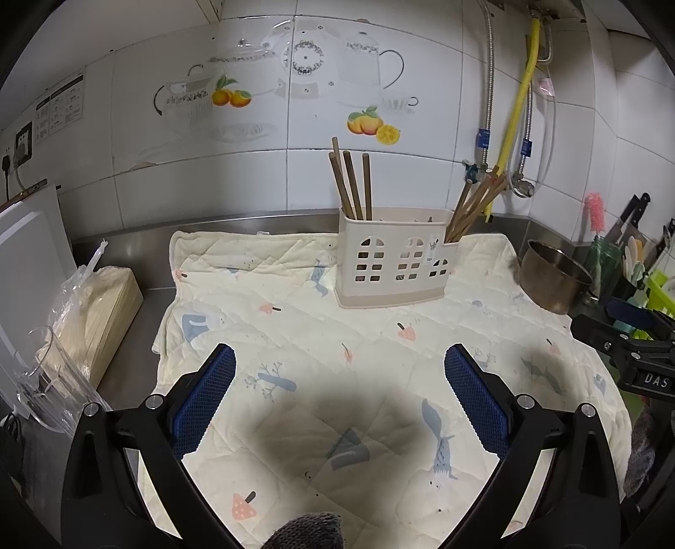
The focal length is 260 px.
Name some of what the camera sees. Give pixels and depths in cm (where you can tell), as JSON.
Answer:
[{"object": "utensil holder", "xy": [394, 263], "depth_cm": 37.0}, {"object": "clear plastic jug", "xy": [46, 380]}, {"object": "quilted cloth", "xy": [295, 338], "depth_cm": 33.7}]

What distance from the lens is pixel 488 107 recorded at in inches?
14.79

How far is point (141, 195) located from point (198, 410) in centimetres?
45.2

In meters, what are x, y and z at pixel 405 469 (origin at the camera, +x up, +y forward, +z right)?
(-0.185, 0.188, 0.062)

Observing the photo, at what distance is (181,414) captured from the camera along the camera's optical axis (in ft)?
0.198

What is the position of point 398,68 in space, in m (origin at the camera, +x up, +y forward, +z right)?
(0.361, 0.347, 0.104)

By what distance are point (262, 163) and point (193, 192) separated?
0.426ft

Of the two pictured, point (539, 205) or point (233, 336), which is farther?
point (539, 205)

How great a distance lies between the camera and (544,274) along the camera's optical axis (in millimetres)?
390

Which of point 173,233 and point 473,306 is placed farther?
point 473,306

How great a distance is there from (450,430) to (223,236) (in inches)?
16.27

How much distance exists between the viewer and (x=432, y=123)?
41.5 centimetres

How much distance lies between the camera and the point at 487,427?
6.5 centimetres

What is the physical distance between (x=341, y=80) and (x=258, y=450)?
0.516 meters

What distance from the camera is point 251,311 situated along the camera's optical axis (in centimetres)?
37.1

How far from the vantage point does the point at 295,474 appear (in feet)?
0.594

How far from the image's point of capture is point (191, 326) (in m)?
0.315

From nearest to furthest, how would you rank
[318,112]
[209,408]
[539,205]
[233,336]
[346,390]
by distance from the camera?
[209,408], [346,390], [233,336], [318,112], [539,205]
